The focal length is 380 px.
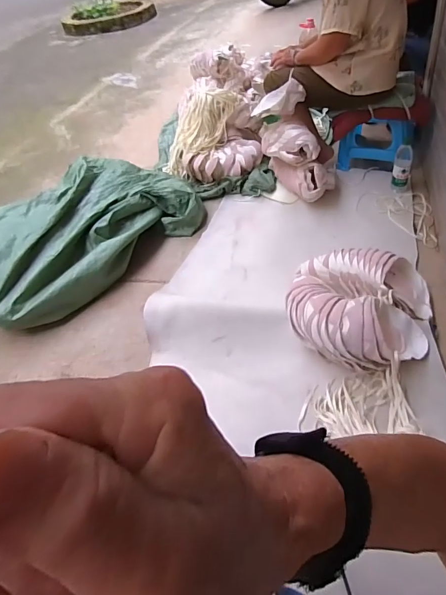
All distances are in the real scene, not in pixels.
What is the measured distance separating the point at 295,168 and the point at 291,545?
1377mm

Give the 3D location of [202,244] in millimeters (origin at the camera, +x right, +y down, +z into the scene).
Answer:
(-64, -213, 1429)

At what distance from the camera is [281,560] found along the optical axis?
0.472ft

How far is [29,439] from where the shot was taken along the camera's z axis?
9.6cm

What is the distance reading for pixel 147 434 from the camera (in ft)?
0.364

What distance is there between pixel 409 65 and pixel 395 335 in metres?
1.665

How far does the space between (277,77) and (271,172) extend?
38.9cm

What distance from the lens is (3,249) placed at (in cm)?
132.7

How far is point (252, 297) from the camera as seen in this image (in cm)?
120.1

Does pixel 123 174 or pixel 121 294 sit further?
pixel 123 174

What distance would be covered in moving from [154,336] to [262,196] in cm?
72.9

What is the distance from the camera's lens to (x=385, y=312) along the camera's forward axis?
956 millimetres

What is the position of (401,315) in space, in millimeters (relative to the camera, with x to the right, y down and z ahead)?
(479, 41, 975)

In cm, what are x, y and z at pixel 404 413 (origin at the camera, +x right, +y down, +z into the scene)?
(42.9, 26.0, 89.5)

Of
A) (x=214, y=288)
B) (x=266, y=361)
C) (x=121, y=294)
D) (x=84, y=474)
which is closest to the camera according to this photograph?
(x=84, y=474)

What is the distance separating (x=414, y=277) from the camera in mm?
1049

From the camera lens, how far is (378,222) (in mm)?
1289

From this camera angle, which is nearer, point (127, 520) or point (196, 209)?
point (127, 520)

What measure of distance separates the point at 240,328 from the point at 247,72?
1.600 metres

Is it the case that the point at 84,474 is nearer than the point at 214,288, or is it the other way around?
the point at 84,474

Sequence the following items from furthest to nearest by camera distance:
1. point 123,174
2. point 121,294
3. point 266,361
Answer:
1. point 123,174
2. point 121,294
3. point 266,361

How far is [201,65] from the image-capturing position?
196.8 centimetres

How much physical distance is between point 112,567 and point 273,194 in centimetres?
152.3
